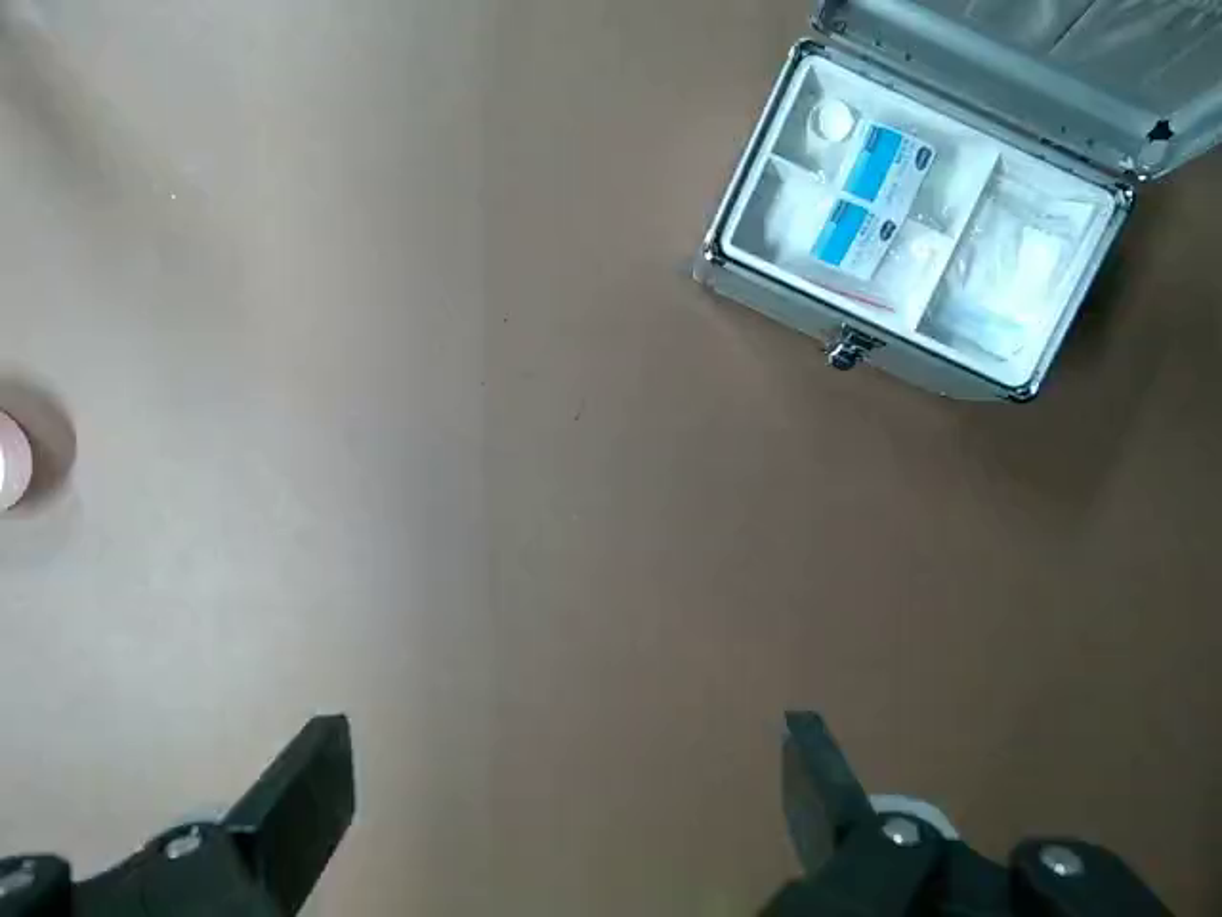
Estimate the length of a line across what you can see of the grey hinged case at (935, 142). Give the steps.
Physical size ≈ 25.1 cm
Endpoints: (781, 71), (1120, 228)
Size in pixels = √((1120 − 781)² + (228 − 71)²) = 374 px
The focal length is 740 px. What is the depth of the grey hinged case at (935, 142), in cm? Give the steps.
Distance = focal length × physical size ÷ size in pixels = 740 × 25.1 ÷ 374 = 49.7 cm
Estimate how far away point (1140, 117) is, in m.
0.470
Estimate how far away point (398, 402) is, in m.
0.630
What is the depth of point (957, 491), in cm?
62.4
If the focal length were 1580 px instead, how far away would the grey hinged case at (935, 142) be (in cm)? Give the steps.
Distance = focal length × physical size ÷ size in pixels = 1580 × 25.1 ÷ 374 = 106.0 cm
